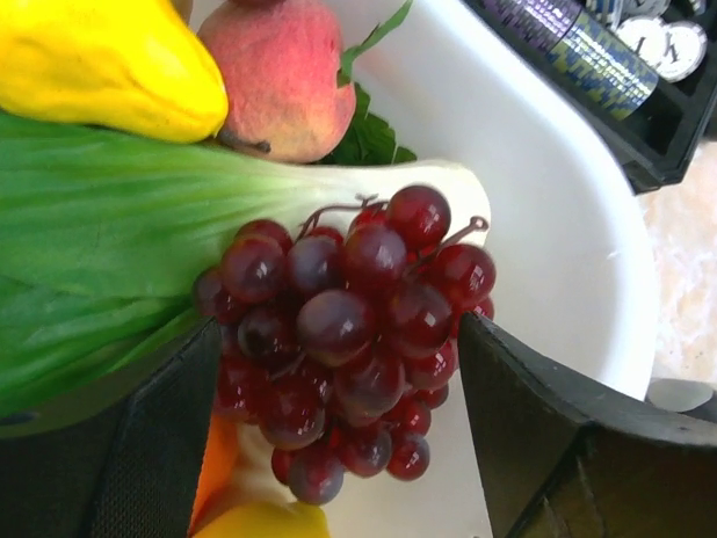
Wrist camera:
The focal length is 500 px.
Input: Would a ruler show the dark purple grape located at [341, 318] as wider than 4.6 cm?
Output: no
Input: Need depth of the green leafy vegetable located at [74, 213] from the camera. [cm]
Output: 16.4 cm
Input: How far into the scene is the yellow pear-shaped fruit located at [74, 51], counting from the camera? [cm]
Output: 14.5 cm
